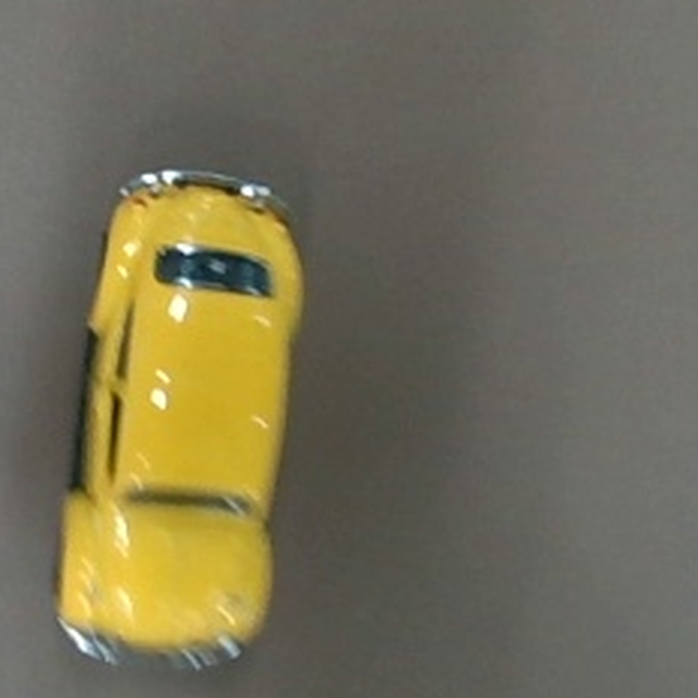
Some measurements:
To fit around the yellow beetle car, the fingers should spread 4 cm.
Tip to tip, the yellow beetle car measures about 10 cm.
